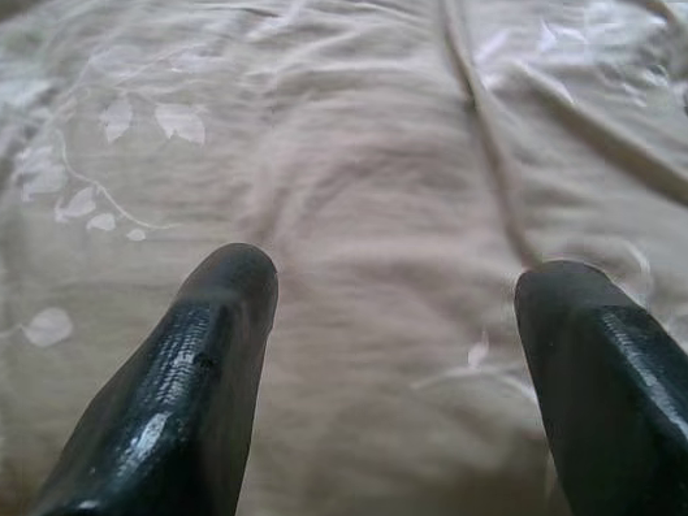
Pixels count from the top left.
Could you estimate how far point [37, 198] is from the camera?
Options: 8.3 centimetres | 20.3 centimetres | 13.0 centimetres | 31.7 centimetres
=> 31.7 centimetres
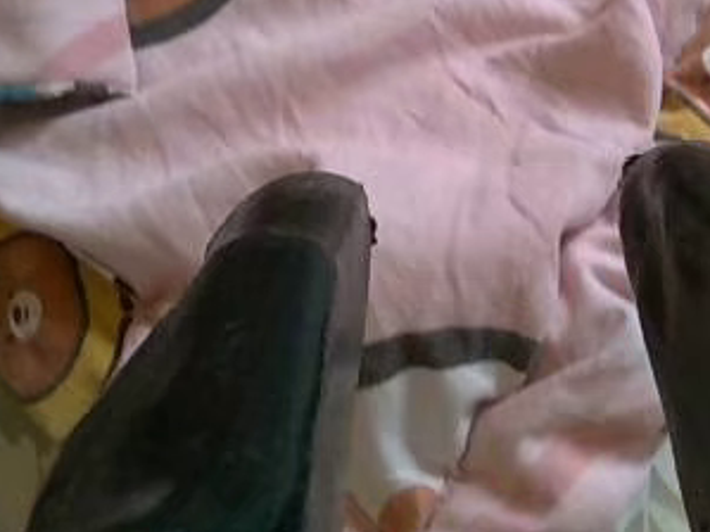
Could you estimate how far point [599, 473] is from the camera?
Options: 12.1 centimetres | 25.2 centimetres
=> 25.2 centimetres
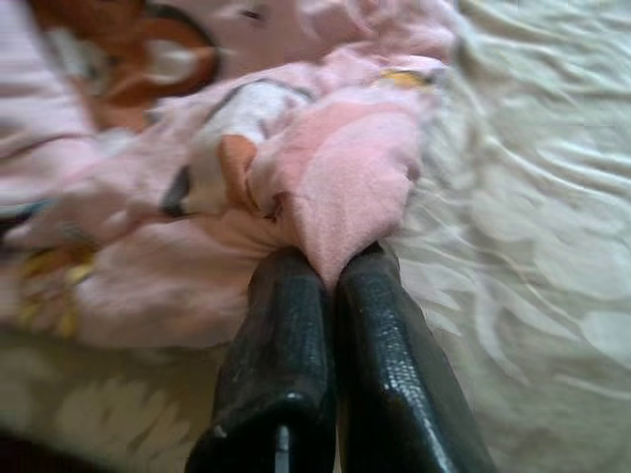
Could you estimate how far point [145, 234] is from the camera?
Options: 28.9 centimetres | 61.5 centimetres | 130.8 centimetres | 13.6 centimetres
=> 13.6 centimetres
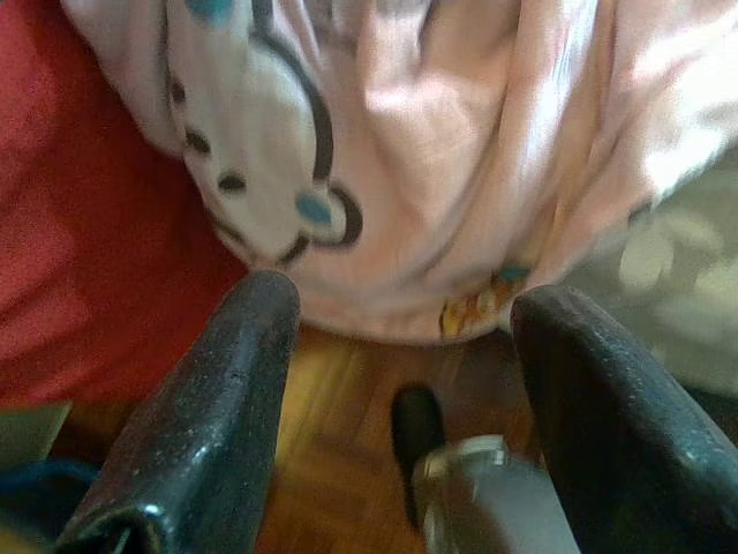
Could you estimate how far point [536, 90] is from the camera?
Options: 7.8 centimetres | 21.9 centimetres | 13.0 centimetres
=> 21.9 centimetres
